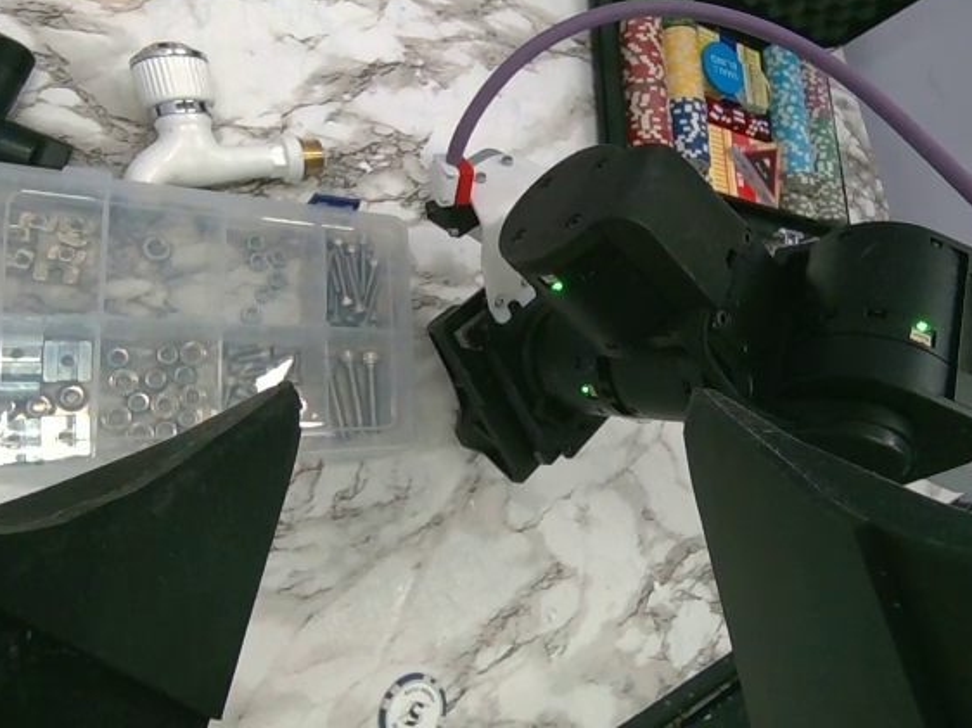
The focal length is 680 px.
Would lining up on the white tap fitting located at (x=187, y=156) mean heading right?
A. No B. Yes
A
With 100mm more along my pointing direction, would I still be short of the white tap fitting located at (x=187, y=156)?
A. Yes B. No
A
